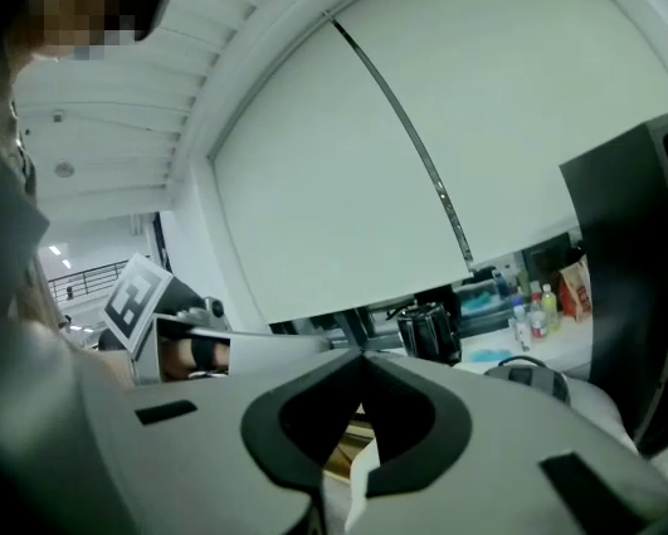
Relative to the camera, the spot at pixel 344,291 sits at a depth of 44.1 in.
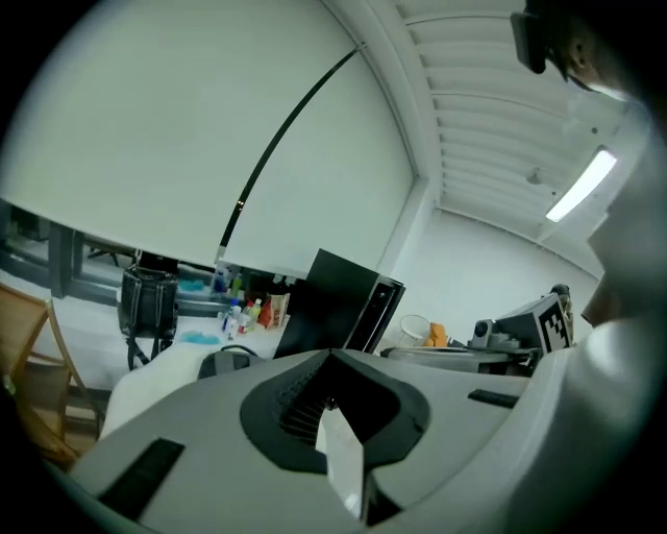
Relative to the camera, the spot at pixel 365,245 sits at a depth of 63.8 in.
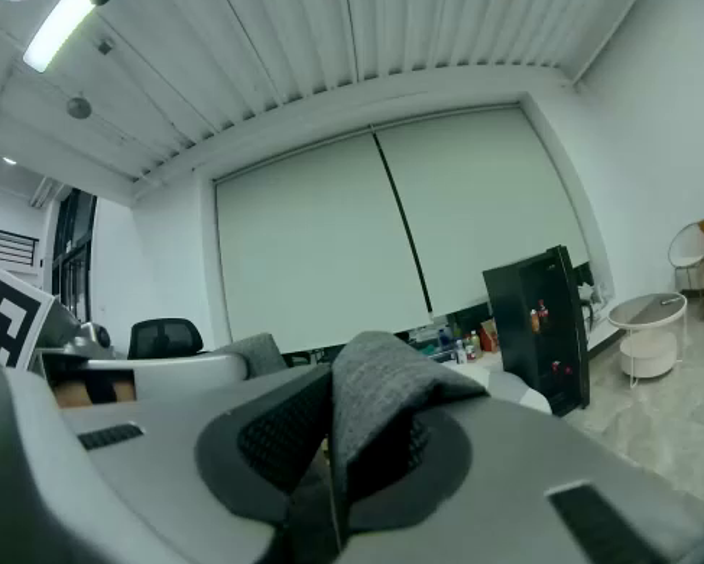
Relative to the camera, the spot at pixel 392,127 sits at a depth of 69.3 in.
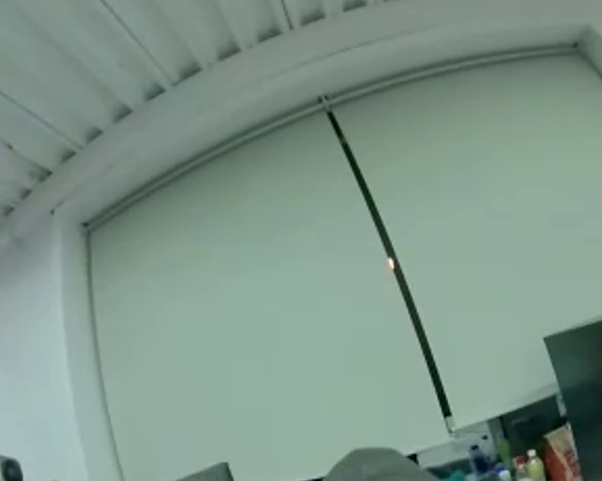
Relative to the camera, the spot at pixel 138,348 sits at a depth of 60.6 in.
